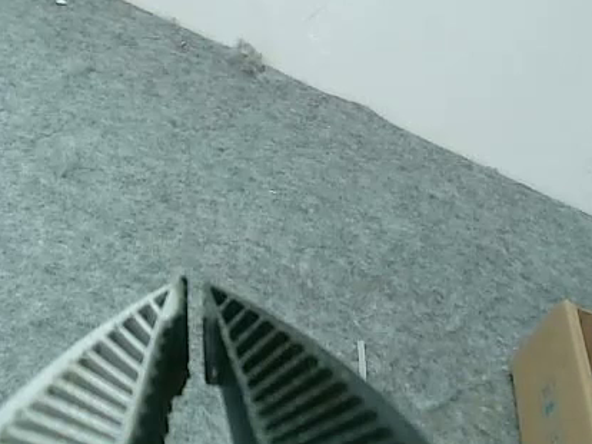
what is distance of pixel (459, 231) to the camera Around 42.3 centimetres.
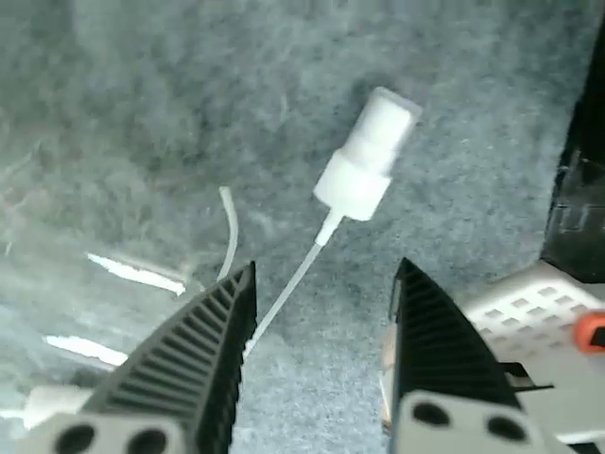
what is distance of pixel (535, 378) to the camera Around 17.5 centimetres.
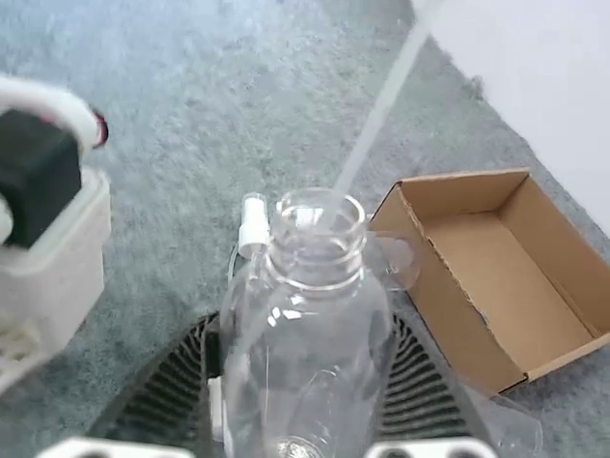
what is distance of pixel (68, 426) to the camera Around 20.6 centimetres.
